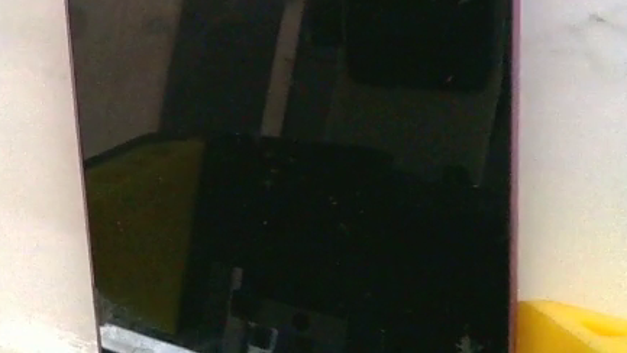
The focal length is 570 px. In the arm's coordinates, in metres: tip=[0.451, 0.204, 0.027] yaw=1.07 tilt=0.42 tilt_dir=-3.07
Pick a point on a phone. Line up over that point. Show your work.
Phone: at (288, 117)
Where the gripper would land: (236, 322)
Offset right in the image: about 0.009 m
Offset up in the image: about 0.035 m
Image right, in the arm's axes = (cos(yaw), sin(yaw)) = (cos(1.07), sin(1.07)) = (0.480, 0.877)
Image up, in the arm's axes = (-sin(yaw), cos(yaw)) = (-0.877, 0.480)
Move = offset right * image right + offset up * image up = 0.009 * (0.480, 0.877) + 0.035 * (-0.877, 0.480) = (-0.026, 0.025) m
New position = tip + move = (0.451, 0.204) + (-0.026, 0.025) = (0.425, 0.229) m
Distance to move = sqrt((-0.026)^2 + 0.025^2) = 0.036 m
Lined up before the move (within 0.02 m)? 0.036 >= 0.02, so no
